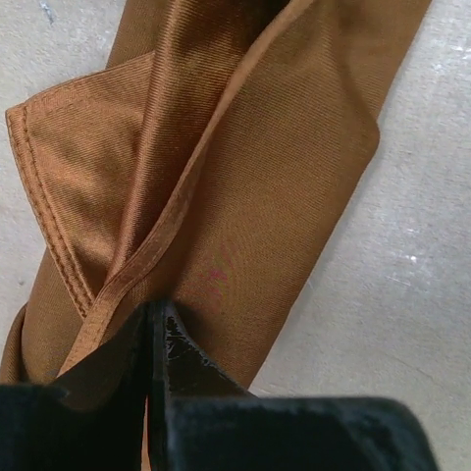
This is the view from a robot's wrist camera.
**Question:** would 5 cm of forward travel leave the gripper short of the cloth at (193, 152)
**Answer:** No

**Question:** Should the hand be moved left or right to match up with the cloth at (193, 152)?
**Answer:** Right

